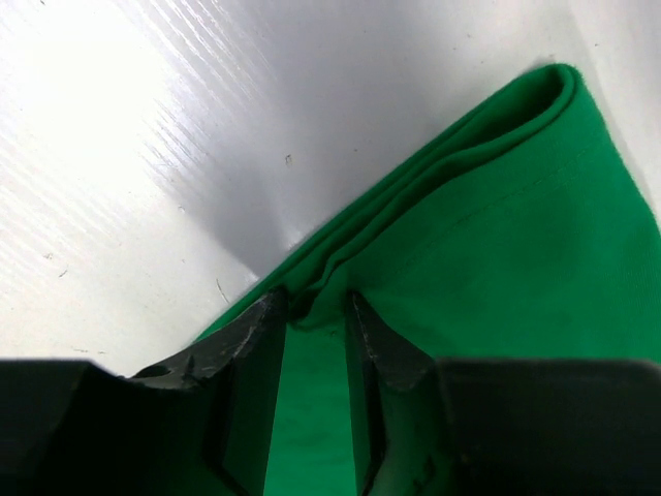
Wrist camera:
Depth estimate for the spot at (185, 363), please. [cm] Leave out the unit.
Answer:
8.0
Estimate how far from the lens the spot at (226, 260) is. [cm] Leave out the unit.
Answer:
14.3
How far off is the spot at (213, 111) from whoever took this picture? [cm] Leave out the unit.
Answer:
11.5
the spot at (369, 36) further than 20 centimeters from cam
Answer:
no
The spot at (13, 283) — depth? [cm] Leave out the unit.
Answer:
14.5
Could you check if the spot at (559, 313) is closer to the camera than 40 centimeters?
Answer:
yes
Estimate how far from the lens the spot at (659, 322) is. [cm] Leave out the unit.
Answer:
16.2
